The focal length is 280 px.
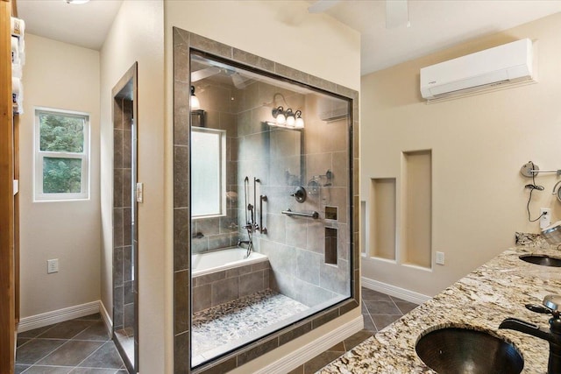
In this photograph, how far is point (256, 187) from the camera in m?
3.23

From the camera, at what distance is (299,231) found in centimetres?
307

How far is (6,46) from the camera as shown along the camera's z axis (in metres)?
1.25

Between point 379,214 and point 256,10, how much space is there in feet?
9.11

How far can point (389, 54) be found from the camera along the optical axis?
10.1 feet

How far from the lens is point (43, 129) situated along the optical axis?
8.91 ft

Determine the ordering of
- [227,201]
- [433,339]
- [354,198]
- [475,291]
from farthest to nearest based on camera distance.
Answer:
[227,201] > [354,198] > [475,291] > [433,339]

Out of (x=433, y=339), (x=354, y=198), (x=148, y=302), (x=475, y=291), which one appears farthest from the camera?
(x=354, y=198)

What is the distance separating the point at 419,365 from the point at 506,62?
2.81 metres

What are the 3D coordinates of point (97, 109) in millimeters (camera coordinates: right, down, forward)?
(-1915, -808, 2920)

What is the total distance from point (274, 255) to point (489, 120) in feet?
8.43

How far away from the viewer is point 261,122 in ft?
10.5

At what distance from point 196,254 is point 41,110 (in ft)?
7.04

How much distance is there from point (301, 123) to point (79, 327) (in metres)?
2.97

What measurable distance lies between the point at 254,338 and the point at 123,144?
187 cm

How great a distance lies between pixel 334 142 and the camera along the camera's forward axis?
110 inches

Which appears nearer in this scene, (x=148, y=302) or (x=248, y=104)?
(x=148, y=302)

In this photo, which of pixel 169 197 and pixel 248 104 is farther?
pixel 248 104

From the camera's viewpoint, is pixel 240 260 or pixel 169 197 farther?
pixel 240 260

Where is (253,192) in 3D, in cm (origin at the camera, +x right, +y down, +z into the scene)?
(-31, 6, 322)

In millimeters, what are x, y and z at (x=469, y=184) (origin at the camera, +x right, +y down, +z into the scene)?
(1916, -27, 2826)

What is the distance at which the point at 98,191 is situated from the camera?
116 inches

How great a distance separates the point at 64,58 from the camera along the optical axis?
2.74 meters
